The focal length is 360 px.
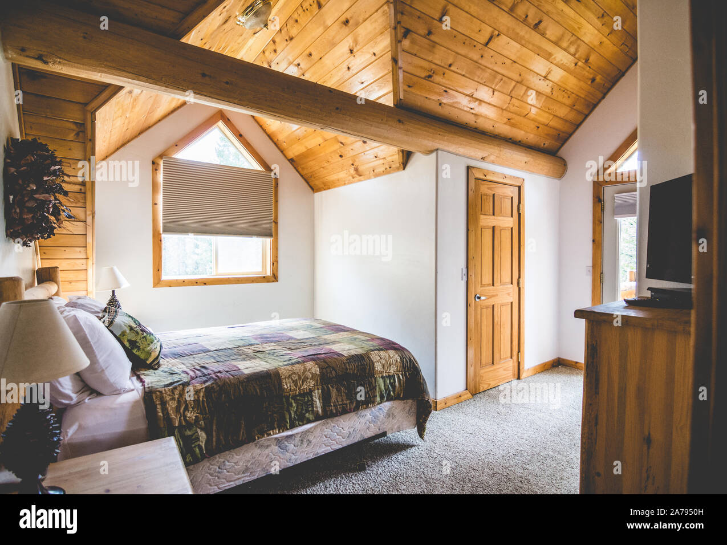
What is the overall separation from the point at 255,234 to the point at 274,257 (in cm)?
40

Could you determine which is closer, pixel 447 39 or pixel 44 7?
pixel 44 7

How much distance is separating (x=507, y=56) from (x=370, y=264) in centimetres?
240

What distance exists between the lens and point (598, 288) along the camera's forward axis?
4243mm

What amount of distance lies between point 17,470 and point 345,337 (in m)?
2.05

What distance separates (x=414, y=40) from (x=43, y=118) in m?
2.65

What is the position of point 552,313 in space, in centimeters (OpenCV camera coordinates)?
(238, 52, 453)

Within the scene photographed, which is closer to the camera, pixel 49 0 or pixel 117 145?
pixel 49 0

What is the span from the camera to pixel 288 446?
2.09 m

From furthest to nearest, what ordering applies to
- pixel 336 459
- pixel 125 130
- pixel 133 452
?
pixel 125 130 > pixel 336 459 > pixel 133 452

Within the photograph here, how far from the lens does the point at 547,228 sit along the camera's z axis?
4408 mm

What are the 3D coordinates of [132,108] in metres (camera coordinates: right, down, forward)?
(-2.01, -1.42, 3.10)

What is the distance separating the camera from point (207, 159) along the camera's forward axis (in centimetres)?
433

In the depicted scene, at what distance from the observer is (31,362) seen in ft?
2.92

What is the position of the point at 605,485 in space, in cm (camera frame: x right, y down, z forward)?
(95, 84, 142)

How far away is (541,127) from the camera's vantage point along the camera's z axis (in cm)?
411

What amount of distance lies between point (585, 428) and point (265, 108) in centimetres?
252

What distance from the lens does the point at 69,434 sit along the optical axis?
1535 millimetres

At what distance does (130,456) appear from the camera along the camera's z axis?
1323mm

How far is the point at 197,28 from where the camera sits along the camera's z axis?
2.39 metres

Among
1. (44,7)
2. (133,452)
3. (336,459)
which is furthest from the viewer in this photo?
(336,459)

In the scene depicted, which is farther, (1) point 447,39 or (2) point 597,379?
(1) point 447,39

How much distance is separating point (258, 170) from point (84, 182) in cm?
217
